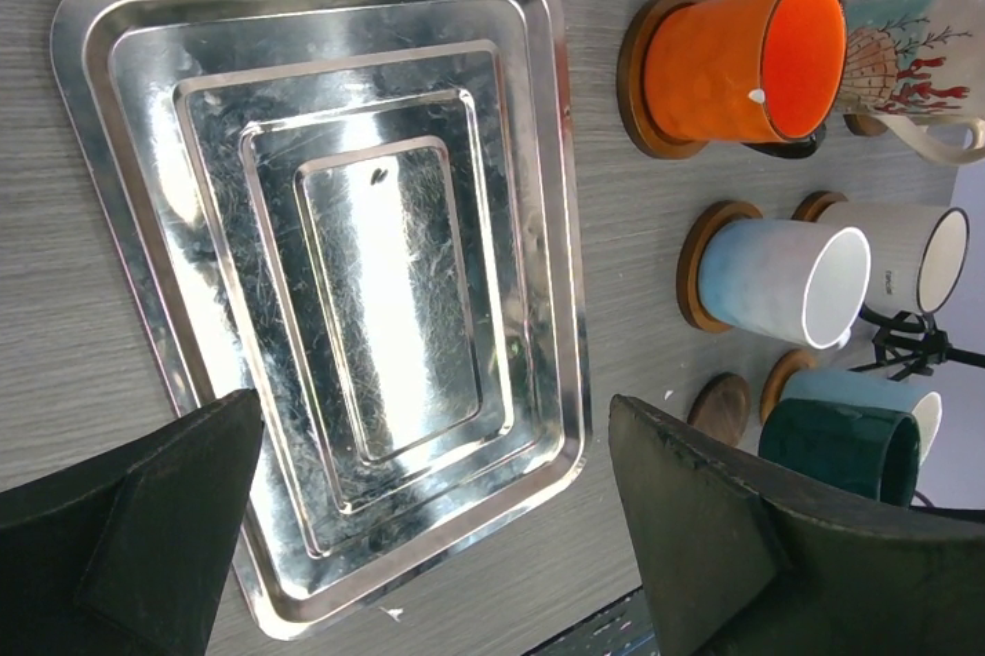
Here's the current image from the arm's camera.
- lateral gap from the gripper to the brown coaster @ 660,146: Right 15 centimeters.
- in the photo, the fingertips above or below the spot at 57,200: Below.
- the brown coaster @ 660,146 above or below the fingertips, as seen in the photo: Above.
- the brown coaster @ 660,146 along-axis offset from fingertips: 28 centimeters.
